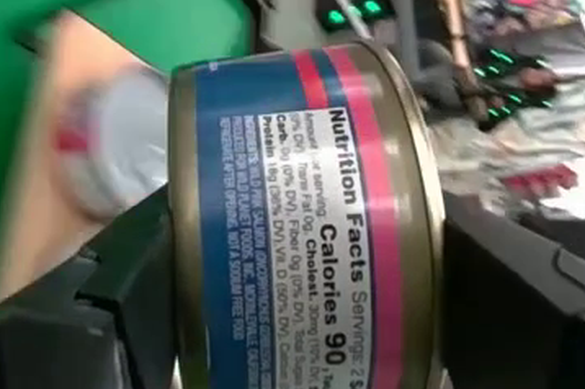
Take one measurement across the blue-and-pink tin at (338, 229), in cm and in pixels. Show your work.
Actual span ≈ 4.4 cm
Edge pixels: (174, 233), (442, 227)
Apparent span = √((442 − 174)² + (233 − 227)²) = 268 px
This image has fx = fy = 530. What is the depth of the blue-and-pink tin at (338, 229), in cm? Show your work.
Distance from the camera = focal length × actual span / apparent span = 530 × 4.4 / 268 = 8.7 cm
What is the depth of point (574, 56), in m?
3.380
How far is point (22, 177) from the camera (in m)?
0.256
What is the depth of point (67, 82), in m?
0.283
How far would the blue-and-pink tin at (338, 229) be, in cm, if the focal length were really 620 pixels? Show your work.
Distance from the camera = focal length × actual span / apparent span = 620 × 4.4 / 268 = 10.2 cm
